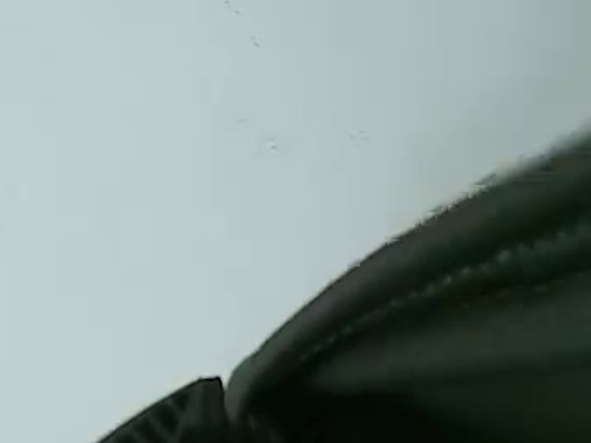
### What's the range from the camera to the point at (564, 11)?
12 in

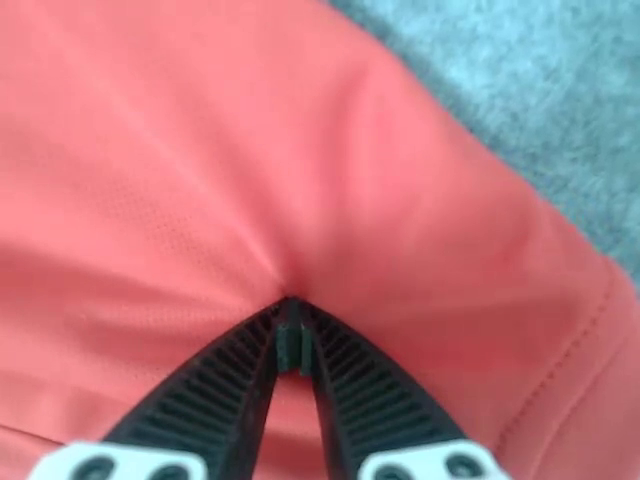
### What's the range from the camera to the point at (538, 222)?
4 in

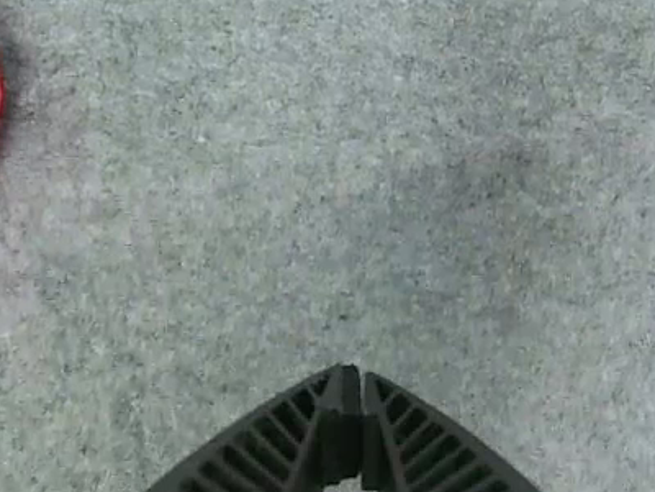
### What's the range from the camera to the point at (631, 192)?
13 in

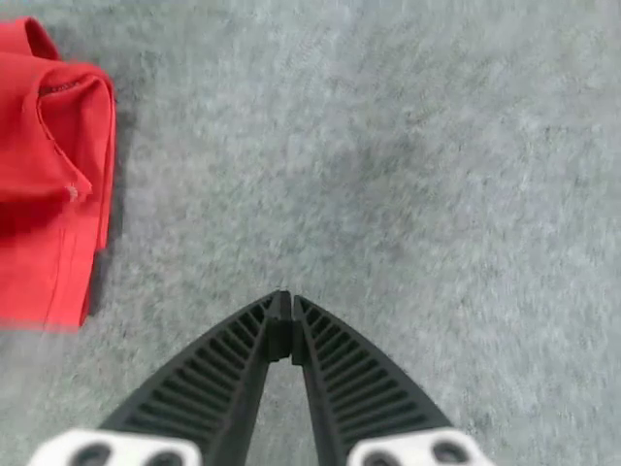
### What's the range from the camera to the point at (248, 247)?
11 in

